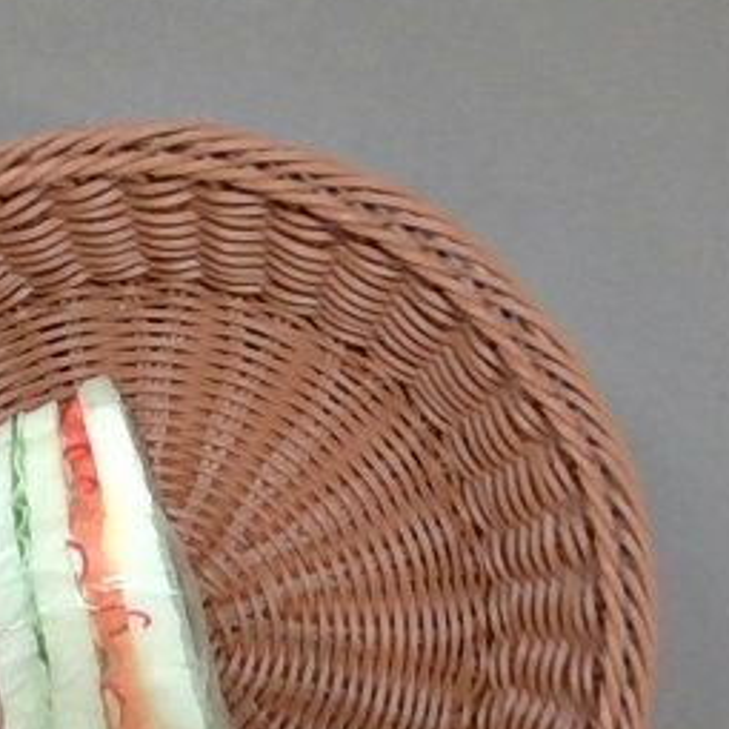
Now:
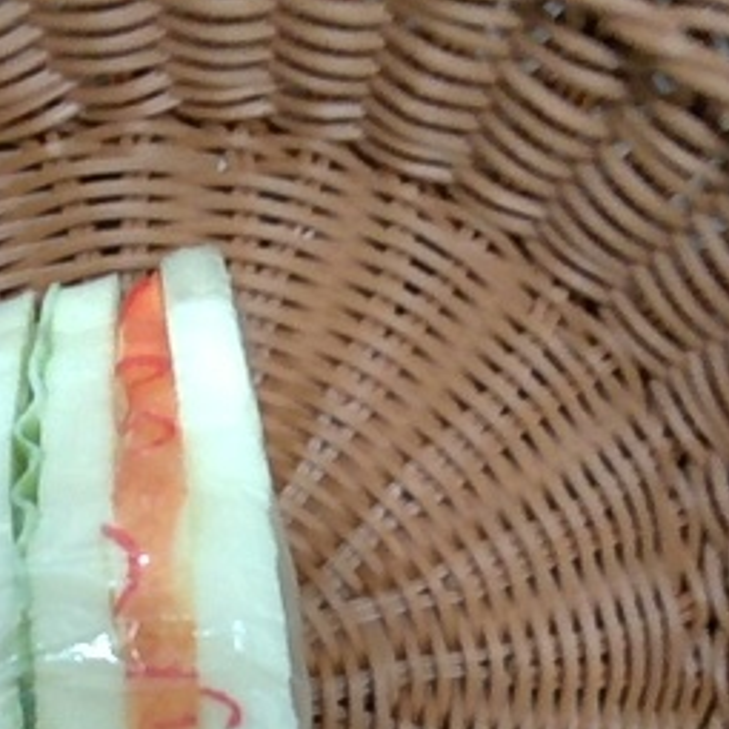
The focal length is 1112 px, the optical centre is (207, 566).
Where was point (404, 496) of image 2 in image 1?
[264, 484]
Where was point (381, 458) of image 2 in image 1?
[246, 464]
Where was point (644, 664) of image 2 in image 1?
[436, 563]
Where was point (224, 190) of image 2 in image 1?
[126, 321]
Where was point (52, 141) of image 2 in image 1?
[20, 310]
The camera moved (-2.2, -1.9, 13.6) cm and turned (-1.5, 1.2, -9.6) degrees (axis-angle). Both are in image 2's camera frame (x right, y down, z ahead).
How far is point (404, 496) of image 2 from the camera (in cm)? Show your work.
Match in image 1: (264, 484)
Lens distortion: small
Corrected for the turn = (264, 484) rotated by (1.5, -1.2, 9.6) degrees = (256, 464)
Parallax in x = 256 − 404 = -148 px
Pixels from centre = 256 − 207 = 49 px
Depth = (focal length × move right − pixels from centre × move ahead) / parallax = (1112 × (-2.2) − 49 × 13.6) / (-148) = (-2446.4 − 666.4) / (-148) = -3112.8 / (-148) = 21.0 cm
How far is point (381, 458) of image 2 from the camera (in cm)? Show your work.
Match in image 1: (246, 464)
Lens distortion: small
Corrected for the turn = (246, 464) rotated by (1.5, -1.2, 9.6) degrees = (242, 441)
Parallax in x = 242 − 381 = -139 px
Pixels from centre = 242 − 207 = 35 px
Depth = (focal length × move right − pixels from centre × move ahead) / parallax = (1112 × (-2.2) − 35 × 13.6) / (-139) = (-2446.4 − 476) / (-139) = -2922.4 / (-139) = 21.0 cm
